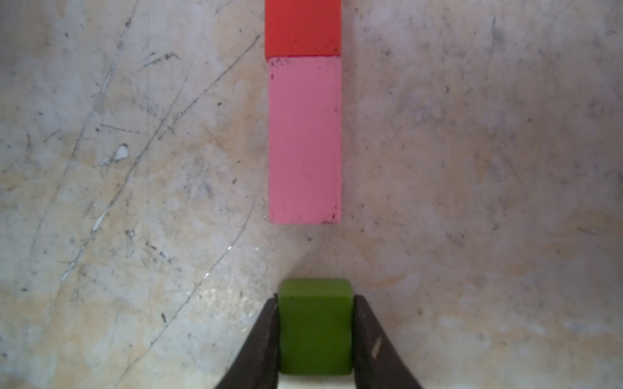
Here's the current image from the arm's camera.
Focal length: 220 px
For a straight-on approach to the red-orange block at (303, 23), shift the end effector 0 inches left and 4 inches up.
Lining the jaws up with the pink block at (306, 78) requires a translation of 0 inches left and 3 inches up.
In the camera picture, the vertical way to aim at the green block at (314, 301) is up.
